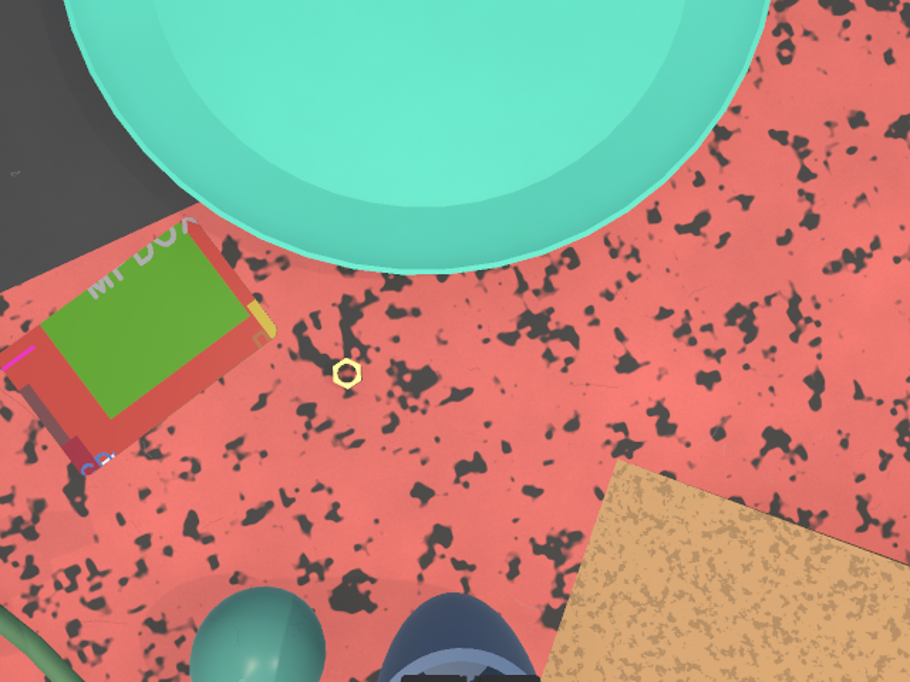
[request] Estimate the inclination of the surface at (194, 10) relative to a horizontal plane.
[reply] 0°
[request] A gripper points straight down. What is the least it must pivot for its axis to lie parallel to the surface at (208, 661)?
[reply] 54°
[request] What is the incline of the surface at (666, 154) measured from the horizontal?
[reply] 32°
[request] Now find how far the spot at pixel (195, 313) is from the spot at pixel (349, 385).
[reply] 61 mm
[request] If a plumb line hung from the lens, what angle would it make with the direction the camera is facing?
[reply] 3°
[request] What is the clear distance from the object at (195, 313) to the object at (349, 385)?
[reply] 24 mm
